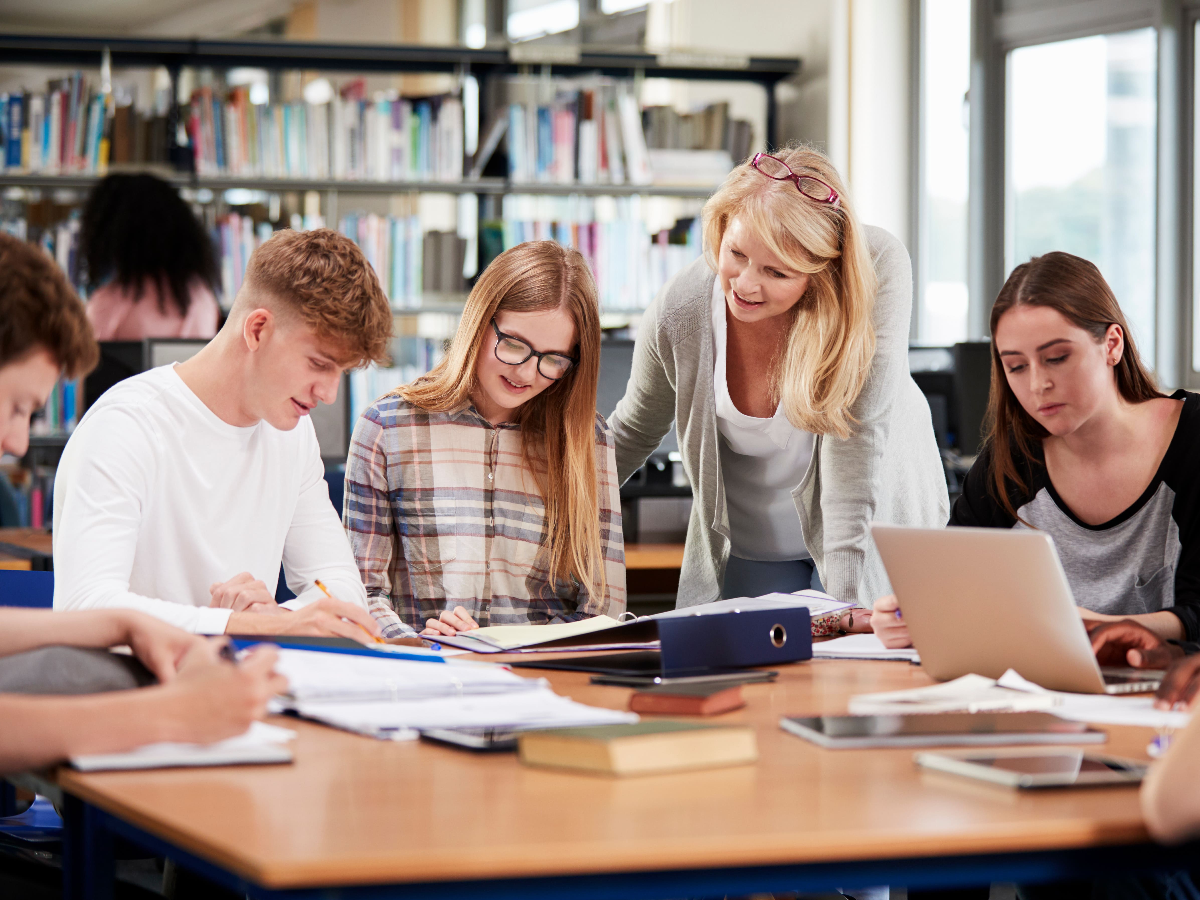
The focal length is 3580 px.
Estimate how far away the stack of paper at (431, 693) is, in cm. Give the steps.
Opposite edges: (278, 697), (637, 720)
Actual size ≈ 34.1 cm
Apparent size = sqrt((637 - 278)^2 + (720 - 697)^2) = 360 px
Depth = focal length * actual size / apparent size = 3580 * 34.1 / 360 = 339.1 cm
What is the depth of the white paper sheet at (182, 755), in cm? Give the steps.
Opposite edges: (69, 759), (288, 749)
Actual size ≈ 19.5 cm
Apparent size = sqrt((288 - 69)^2 + (759 - 749)^2) = 219 px
Depth = focal length * actual size / apparent size = 3580 * 19.5 / 219 = 318.8 cm
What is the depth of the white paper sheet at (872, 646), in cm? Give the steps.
Opposite edges: (812, 646), (917, 651)
Actual size ≈ 11.4 cm
Apparent size = sqrt((917 - 812)^2 + (651 - 646)^2) = 105 px
Depth = focal length * actual size / apparent size = 3580 * 11.4 / 105 = 388.7 cm
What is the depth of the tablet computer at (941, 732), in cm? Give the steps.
Opposite edges: (792, 732), (1089, 726)
Actual size ≈ 27.6 cm
Apparent size = sqrt((1089 - 792)^2 + (732 - 726)^2) = 297 px
Depth = focal length * actual size / apparent size = 3580 * 27.6 / 297 = 332.7 cm
